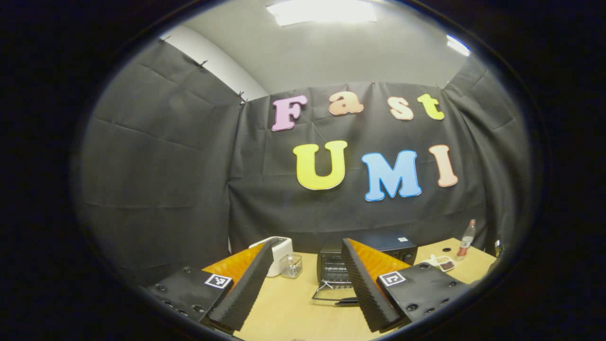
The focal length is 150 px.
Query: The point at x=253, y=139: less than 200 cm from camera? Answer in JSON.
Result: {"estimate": true}
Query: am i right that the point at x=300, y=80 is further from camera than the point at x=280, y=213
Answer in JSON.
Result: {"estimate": true}
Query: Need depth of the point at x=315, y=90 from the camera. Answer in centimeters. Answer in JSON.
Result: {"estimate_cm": 125.4}
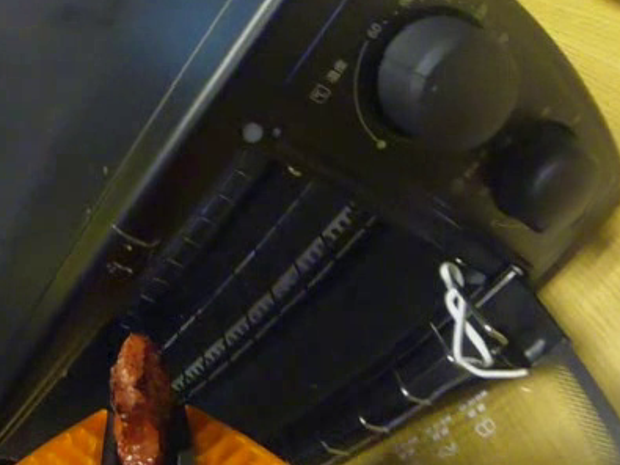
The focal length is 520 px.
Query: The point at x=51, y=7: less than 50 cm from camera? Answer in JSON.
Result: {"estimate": true}
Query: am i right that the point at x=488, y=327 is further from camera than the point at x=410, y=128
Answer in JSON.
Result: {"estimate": true}
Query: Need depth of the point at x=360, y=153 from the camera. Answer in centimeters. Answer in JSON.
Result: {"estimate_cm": 12.7}
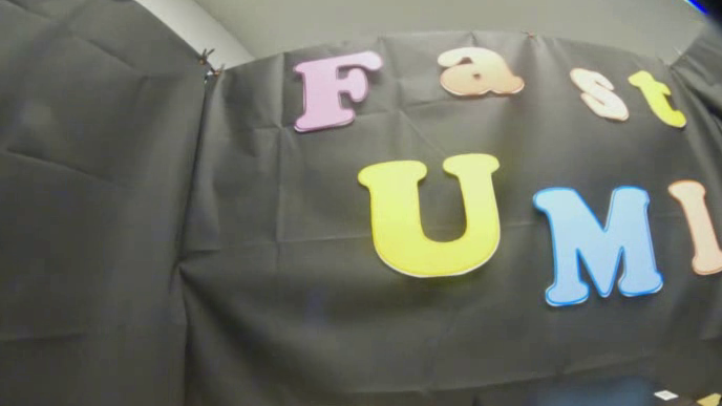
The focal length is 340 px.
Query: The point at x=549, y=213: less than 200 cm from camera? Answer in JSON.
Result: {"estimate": true}
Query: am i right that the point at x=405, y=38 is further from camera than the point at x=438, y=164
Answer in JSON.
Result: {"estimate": true}
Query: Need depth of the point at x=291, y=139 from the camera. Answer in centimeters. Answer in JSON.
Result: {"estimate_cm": 109.7}
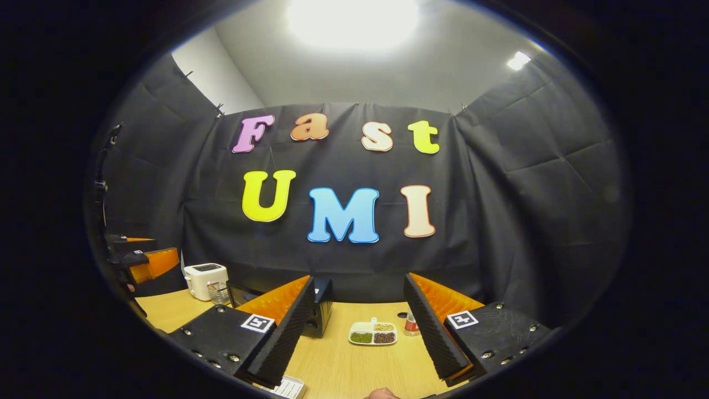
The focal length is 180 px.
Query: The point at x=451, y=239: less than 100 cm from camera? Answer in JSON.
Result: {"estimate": true}
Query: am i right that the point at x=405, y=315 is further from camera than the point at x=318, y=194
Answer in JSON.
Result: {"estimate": false}
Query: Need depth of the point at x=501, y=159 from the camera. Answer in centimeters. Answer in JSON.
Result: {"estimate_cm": 63.9}
